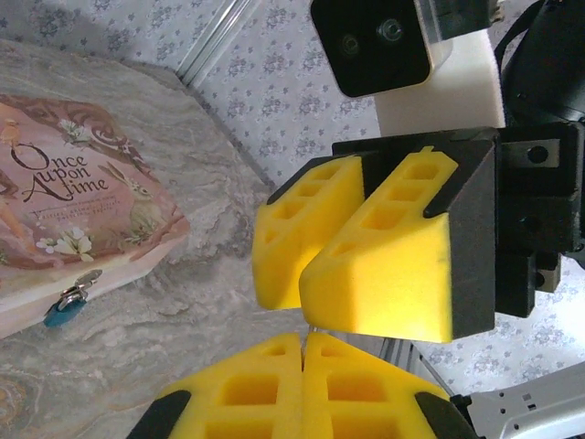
Question: Let me check the distance from the metal clasp at (x=84, y=283) to the box at (x=82, y=200).
Answer: approx. 2.8 in

Question: Under 9 in from the camera, the surface at (x=480, y=321)?
Answer: yep

Question: Does the padlock at (x=61, y=314) lie farther from the camera than the surface at (x=239, y=389)?
Answer: yep

Question: Pick the farther one: the surface at (x=200, y=156) or the metal clasp at (x=84, y=283).
Answer: the surface at (x=200, y=156)

Question: How much farther into the scene does the box at (x=82, y=200) lie than the surface at (x=538, y=136)?
Answer: approx. 7.0 in

Question: Give me the range from the camera to the surface at (x=68, y=66).
Answer: approx. 20.8 in

Question: depth of the surface at (x=231, y=133)
Answer: approx. 32.4 in

Question: depth of the surface at (x=154, y=188)
Answer: approx. 14.5 in

